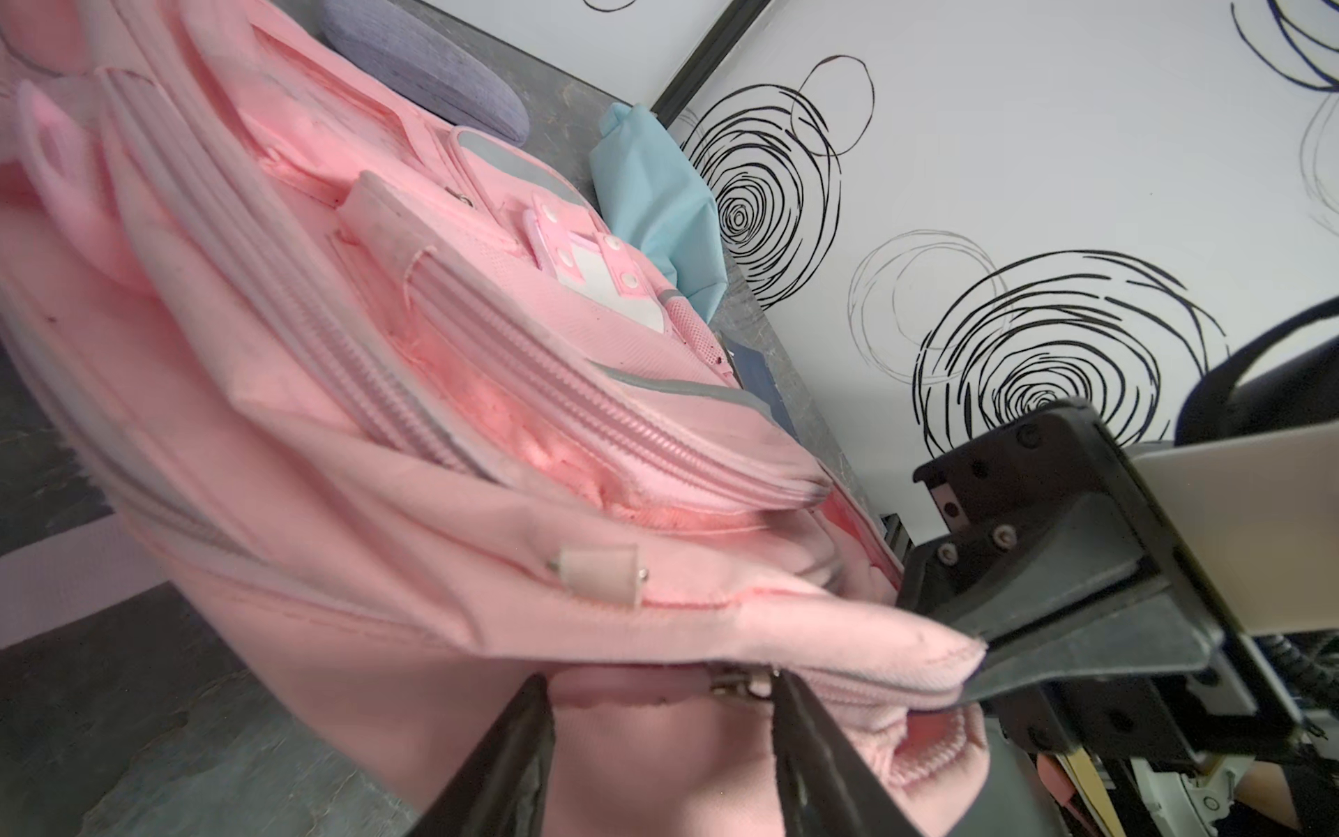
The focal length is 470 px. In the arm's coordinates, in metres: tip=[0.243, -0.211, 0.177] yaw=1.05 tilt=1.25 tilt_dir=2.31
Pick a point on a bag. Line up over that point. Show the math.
Bag: at (415, 425)
Going straight down, the gripper lands at: (661, 696)
Error right in the picture ≈ -0.057 m
Error up in the picture ≈ 0.040 m
Picture right, in the arm's axes = (cos(yaw), sin(yaw)) = (cos(1.05), sin(1.05)) = (0.498, 0.867)
Picture up, in the arm's axes = (-sin(yaw), cos(yaw)) = (-0.867, 0.498)
Move = error right * picture right + error up * picture up = -0.057 * (0.498, 0.867) + 0.040 * (-0.867, 0.498) = (-0.063, -0.029) m
Target = tip + move = (0.243, -0.211) + (-0.063, -0.029) = (0.180, -0.240) m
Length of the move = sqrt((-0.063)^2 + (-0.029)^2) = 0.069 m
Already lined up (within 0.02 m)? 0.069 >= 0.02, so no
